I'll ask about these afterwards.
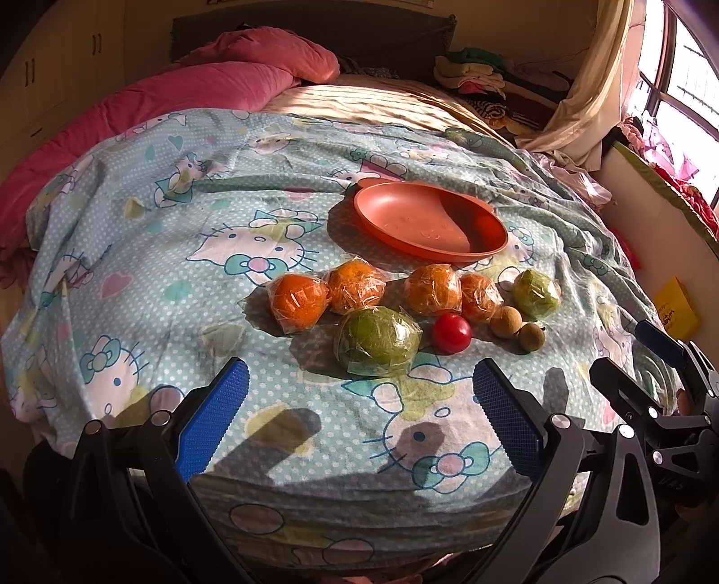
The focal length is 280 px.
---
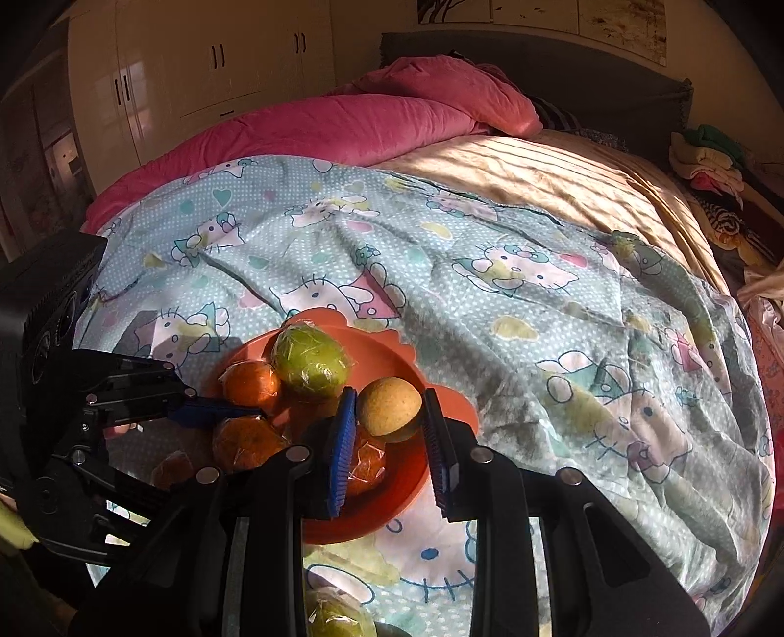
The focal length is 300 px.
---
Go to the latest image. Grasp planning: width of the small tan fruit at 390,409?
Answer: 0.023 m
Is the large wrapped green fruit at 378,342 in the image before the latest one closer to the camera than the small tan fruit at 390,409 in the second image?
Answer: no
